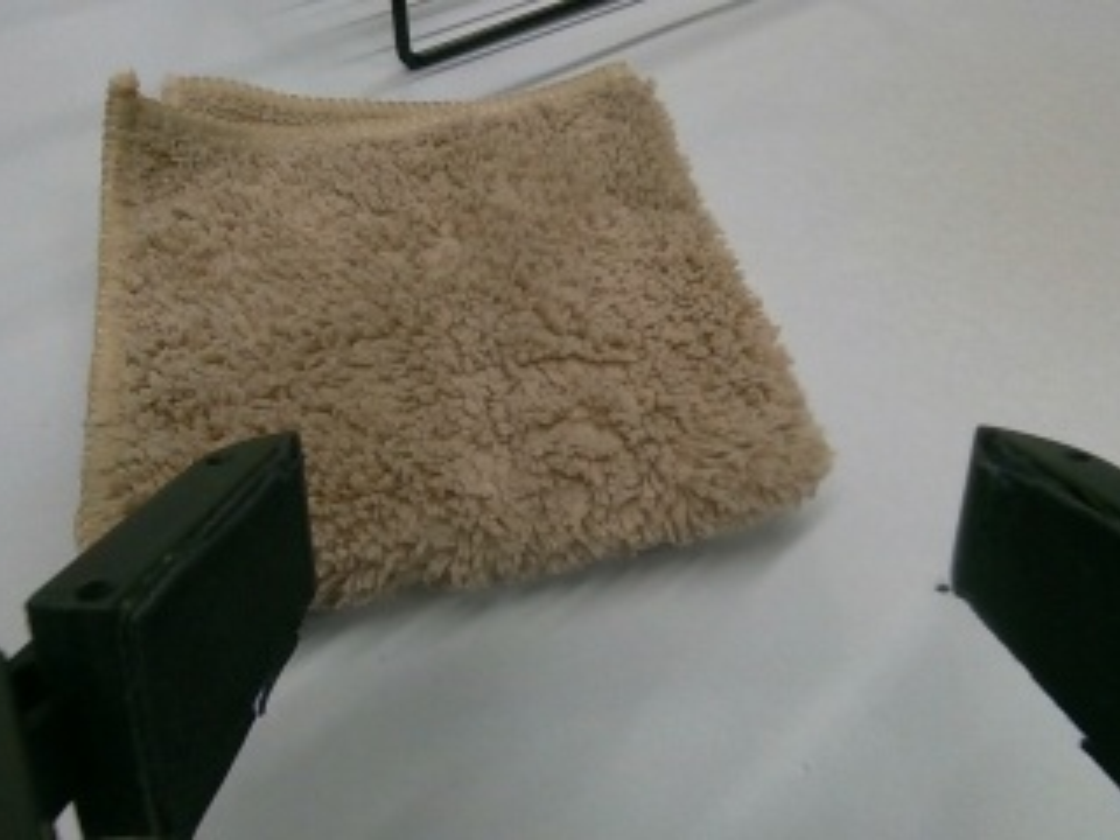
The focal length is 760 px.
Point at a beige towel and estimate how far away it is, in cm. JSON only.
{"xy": [425, 285], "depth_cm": 15.5}
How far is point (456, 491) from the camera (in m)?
0.133
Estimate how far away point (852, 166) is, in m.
0.217
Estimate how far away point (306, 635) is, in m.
0.126
